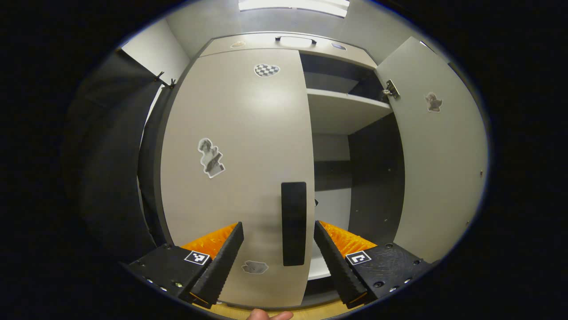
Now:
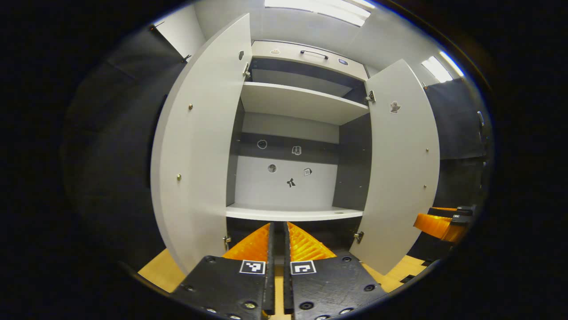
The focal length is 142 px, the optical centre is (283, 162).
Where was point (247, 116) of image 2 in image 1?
hidden
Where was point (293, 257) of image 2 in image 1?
on the gripper
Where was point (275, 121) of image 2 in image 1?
hidden
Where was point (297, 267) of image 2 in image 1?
on the gripper
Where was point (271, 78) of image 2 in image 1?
hidden
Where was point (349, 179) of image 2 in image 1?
[368, 202]
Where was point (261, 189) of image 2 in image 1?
hidden
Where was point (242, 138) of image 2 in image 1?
hidden
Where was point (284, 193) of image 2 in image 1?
hidden
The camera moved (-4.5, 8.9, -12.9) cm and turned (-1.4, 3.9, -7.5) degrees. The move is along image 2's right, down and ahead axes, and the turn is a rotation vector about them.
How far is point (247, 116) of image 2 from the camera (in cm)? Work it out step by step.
Same point in image 1: hidden, so can't triangulate
Depth ≈ 59.9 cm
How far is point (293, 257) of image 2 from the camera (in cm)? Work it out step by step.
Same point in image 1: it moves with the camera, so can't triangulate
Depth ≈ 7.8 cm
